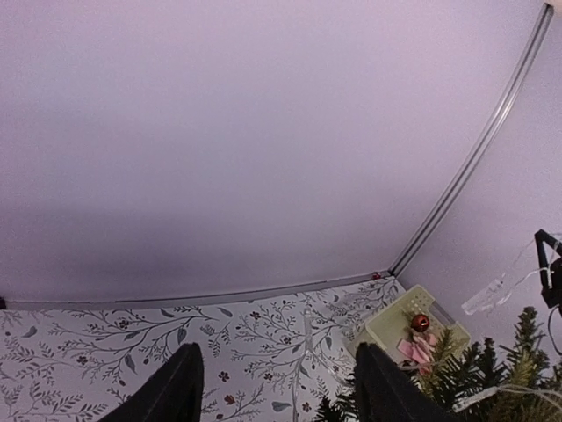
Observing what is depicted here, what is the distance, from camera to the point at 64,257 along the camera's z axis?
34.8 cm

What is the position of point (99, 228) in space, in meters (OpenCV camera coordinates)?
(-0.239, 0.028, 0.351)

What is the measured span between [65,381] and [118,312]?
0.15 metres

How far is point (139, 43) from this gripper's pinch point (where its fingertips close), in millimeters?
294

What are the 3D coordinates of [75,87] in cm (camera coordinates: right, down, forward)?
(-20.5, -12.0, 23.7)

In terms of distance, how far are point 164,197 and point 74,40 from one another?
0.737 feet

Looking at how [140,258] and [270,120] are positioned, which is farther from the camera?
[140,258]

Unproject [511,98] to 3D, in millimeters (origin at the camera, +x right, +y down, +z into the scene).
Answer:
(618, -288, 591)

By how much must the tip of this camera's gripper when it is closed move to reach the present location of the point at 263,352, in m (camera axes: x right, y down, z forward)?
(-0.025, 0.196, 0.375)

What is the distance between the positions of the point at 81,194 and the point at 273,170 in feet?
0.87

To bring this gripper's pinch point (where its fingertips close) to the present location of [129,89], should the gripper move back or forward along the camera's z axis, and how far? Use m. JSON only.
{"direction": "forward", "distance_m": 0.175}

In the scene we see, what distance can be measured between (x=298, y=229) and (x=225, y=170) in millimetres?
208

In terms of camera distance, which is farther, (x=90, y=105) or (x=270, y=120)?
(x=270, y=120)

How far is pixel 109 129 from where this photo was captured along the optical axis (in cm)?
28.4

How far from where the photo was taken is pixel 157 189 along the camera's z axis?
36.1 cm

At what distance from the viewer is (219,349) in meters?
0.44

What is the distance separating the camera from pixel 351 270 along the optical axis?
76.9cm

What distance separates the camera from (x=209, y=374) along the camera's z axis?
39.6 centimetres

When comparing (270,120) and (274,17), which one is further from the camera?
(270,120)

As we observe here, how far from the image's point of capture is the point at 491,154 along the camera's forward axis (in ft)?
2.17

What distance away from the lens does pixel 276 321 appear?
1.769 ft

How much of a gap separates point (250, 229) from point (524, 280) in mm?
690

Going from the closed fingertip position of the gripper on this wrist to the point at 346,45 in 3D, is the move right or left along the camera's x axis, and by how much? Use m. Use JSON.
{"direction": "right", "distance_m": 0.089}

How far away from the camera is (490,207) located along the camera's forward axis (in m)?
0.66

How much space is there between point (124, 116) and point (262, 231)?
11.61 inches

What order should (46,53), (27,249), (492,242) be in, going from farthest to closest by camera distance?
1. (492,242)
2. (27,249)
3. (46,53)

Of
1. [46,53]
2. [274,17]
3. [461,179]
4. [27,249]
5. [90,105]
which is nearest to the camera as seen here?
[46,53]
